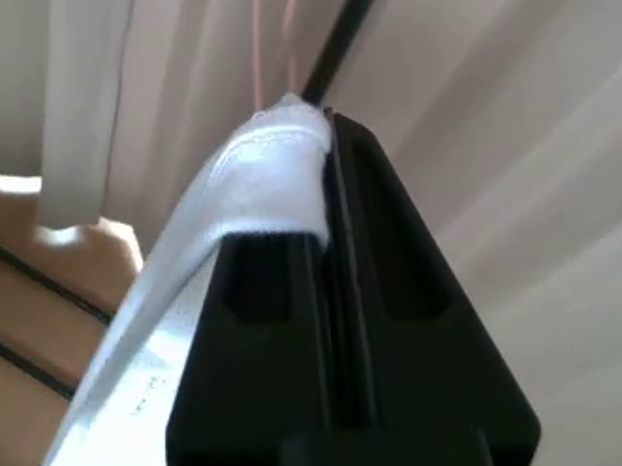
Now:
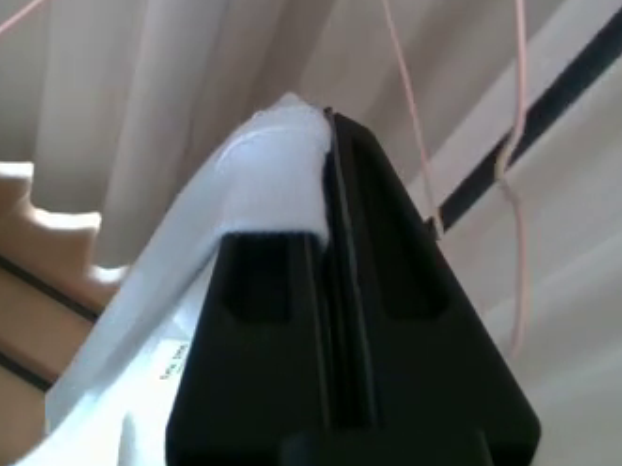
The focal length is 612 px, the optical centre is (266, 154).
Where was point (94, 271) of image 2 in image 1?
[42, 232]
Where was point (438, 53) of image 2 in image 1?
out of view
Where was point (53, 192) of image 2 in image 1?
[2, 154]
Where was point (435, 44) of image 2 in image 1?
out of view
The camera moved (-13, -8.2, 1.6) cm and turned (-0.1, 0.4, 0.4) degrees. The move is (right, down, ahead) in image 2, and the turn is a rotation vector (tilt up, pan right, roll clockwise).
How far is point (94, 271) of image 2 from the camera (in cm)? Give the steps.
Same point in image 1: (42, 232)
Lens distortion: small
Corrected for the turn = (42, 232) rotated by (0.1, -0.4, -0.4) degrees = (38, 233)
Disparity in x = 38 − 94 = -56 px
Pixels from centre = 38 − 266 = -228 px
Depth = (focal length × move right − pixels from centre × move ahead) ÷ disparity = (612 × (-13) − (-228) × 1.6) ÷ (-56) = (-7956 − (-364.8)) ÷ (-56) = -7591.2 ÷ (-56) = 135.6 cm
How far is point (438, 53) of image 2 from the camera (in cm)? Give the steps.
Same point in image 1: out of view, so can't triangulate
Depth ≈ 73.8 cm
